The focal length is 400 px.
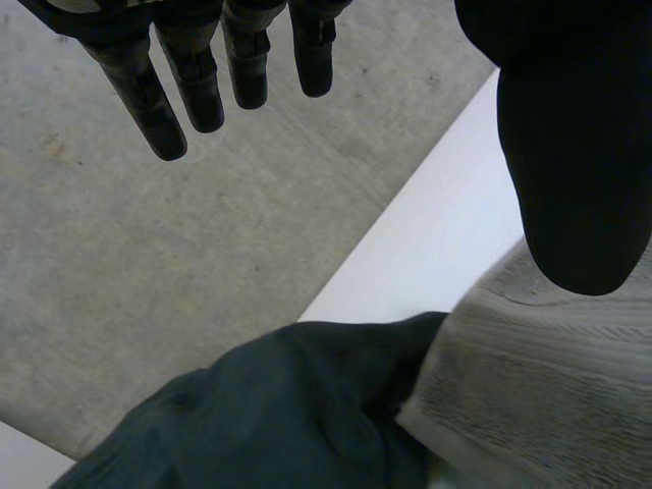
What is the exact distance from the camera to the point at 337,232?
636 millimetres

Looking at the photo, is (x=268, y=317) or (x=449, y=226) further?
(x=268, y=317)

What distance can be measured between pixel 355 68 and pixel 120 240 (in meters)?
0.43

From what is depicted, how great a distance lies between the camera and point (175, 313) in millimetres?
576

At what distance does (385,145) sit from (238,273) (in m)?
0.31

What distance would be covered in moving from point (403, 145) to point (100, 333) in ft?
1.76

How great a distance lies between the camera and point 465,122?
628mm

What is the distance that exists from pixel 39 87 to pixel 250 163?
28.0cm

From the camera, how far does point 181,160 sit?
562 mm

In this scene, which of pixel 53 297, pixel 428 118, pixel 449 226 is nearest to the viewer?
pixel 449 226

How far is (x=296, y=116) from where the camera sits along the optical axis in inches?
23.76

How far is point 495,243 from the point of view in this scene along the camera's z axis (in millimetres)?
346

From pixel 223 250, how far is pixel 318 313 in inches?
6.57

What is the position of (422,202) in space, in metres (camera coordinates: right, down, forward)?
(0.130, -0.062, 0.544)

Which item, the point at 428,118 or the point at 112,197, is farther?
the point at 428,118

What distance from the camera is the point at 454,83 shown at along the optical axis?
674 millimetres

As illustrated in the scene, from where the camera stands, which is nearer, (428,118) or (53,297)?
(53,297)

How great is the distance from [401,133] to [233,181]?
11.12 inches

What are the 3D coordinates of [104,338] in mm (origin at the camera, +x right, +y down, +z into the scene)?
(-310, 126, 552)

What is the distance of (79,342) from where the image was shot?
54.4cm

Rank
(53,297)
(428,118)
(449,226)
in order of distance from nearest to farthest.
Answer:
1. (449,226)
2. (53,297)
3. (428,118)

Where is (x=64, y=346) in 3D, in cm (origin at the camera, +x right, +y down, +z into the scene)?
(-35.7, 13.5, 53.9)

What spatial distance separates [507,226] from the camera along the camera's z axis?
34.9 cm
